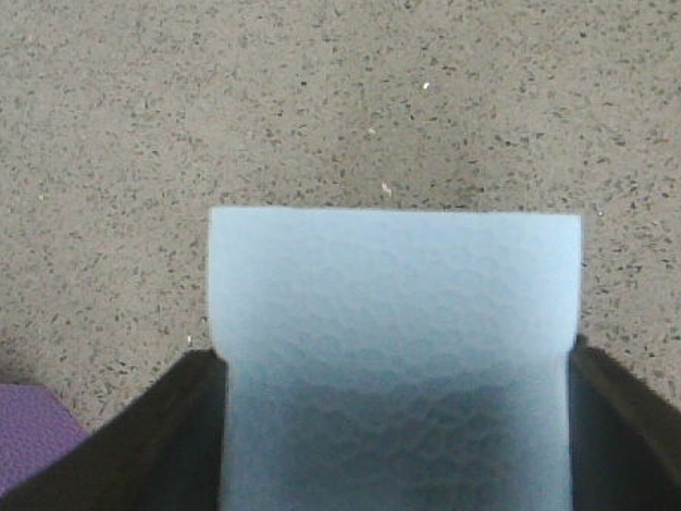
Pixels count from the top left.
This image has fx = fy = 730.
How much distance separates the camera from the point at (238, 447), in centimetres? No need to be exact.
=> 11 cm.
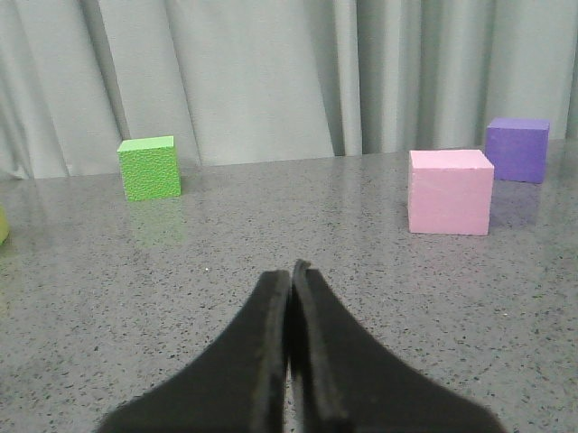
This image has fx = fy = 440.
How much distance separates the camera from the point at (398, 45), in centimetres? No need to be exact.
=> 60 cm.
